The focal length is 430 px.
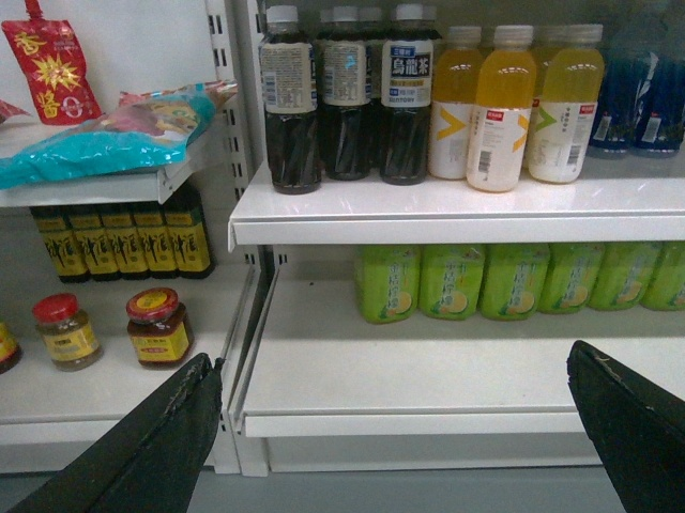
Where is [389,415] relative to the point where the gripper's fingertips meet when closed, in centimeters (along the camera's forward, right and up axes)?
(49.8, 4.5, -18.6)

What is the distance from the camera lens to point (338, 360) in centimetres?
67.7

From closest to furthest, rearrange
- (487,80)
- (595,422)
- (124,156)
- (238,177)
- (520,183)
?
(595,422) < (124,156) < (487,80) < (520,183) < (238,177)

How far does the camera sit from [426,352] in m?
0.685

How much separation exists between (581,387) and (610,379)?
1.2 centimetres

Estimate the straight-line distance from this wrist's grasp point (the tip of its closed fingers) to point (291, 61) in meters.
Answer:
0.463

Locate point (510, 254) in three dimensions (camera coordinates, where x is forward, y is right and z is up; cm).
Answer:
(67.4, 24.9, 1.6)

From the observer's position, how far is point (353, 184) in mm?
590

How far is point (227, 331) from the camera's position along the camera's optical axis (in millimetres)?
731

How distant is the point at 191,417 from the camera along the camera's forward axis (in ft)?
0.282

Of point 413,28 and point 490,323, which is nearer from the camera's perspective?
point 413,28

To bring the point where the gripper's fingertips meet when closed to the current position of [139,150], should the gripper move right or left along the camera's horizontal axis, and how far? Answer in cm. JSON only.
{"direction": "left", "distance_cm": 22.1}

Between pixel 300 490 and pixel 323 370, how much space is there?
0.209 m

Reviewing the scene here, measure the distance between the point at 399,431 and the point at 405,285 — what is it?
224 millimetres

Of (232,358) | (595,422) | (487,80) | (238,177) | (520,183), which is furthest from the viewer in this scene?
(238,177)

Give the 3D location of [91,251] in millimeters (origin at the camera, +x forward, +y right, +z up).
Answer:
(821, -493, 26)

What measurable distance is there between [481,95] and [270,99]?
248mm

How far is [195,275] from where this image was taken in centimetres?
87.0

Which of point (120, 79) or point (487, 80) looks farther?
point (120, 79)

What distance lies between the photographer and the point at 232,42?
73.1 centimetres

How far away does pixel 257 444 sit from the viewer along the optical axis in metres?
0.646

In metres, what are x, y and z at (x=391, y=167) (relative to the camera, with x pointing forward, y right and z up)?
(0.572, 0.054, 0.130)

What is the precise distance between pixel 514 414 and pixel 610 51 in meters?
0.542

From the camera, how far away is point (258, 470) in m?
0.700

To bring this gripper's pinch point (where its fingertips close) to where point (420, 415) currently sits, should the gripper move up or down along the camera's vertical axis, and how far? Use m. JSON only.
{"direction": "down", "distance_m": 0.185}

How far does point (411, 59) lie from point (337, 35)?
95mm

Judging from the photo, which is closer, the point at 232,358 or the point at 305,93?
the point at 305,93
